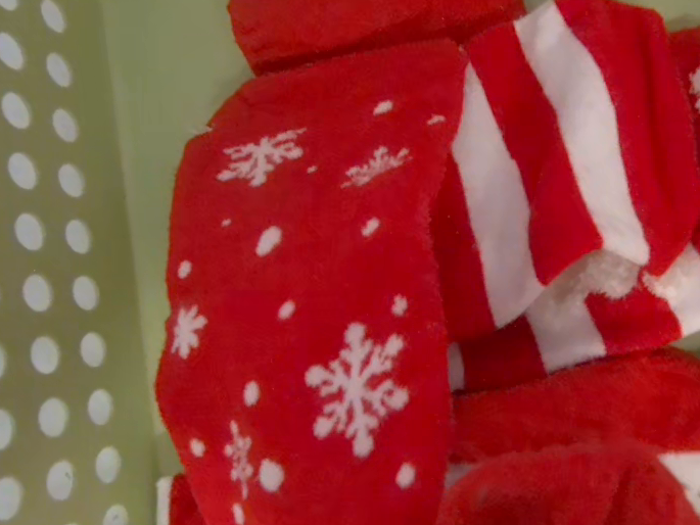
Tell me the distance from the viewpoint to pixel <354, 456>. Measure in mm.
126 mm

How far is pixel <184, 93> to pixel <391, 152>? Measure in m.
0.099 m

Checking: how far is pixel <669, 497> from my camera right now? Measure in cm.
8.9 cm

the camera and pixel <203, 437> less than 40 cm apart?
yes

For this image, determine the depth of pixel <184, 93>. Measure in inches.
9.1 in

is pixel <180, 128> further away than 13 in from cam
no

